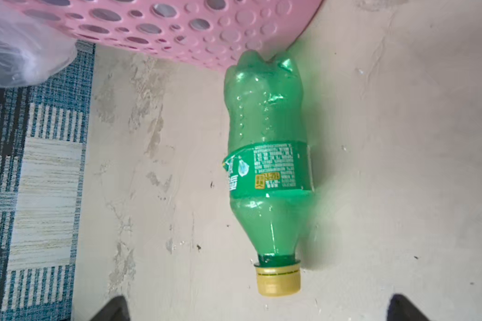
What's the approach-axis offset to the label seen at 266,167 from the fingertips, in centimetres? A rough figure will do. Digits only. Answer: 11
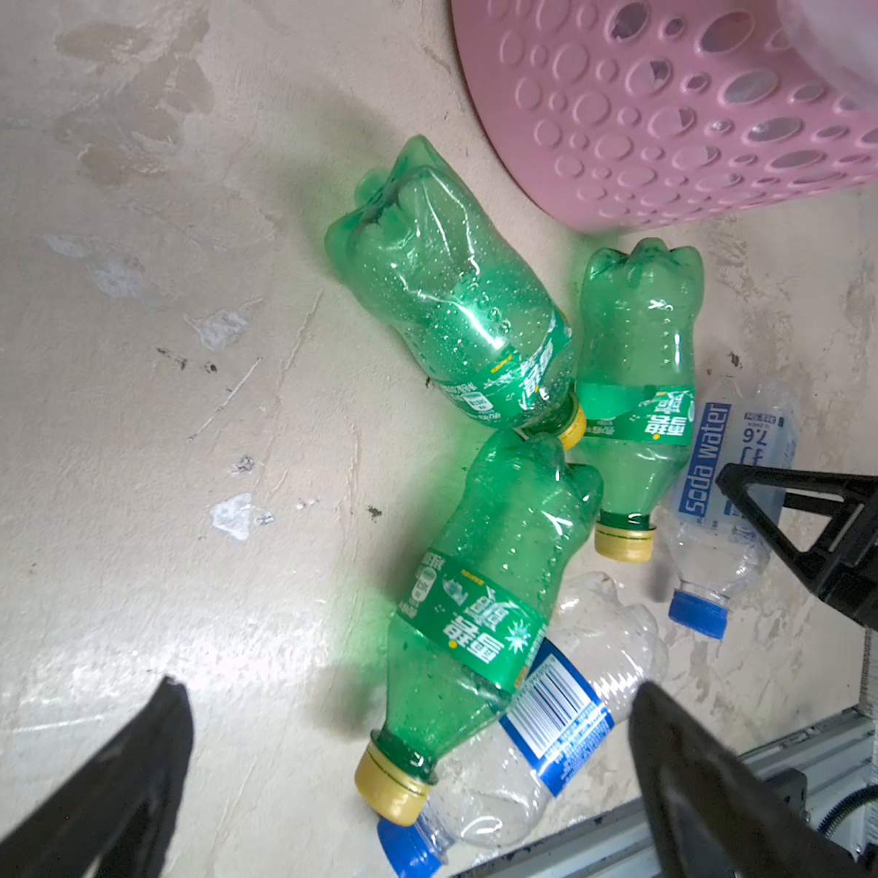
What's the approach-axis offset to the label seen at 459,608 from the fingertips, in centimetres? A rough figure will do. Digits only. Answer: 8
